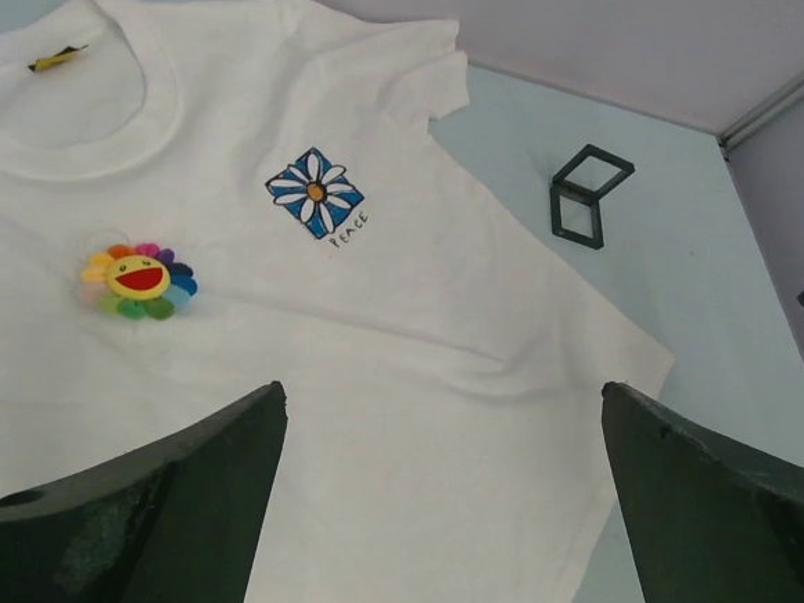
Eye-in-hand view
Determine whether the gripper lies to the right or left of the flower emblem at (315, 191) in image coordinates. -> right
Which sideways move, left or right, lines the gripper up with the T-shirt at (236, 150)? -> left
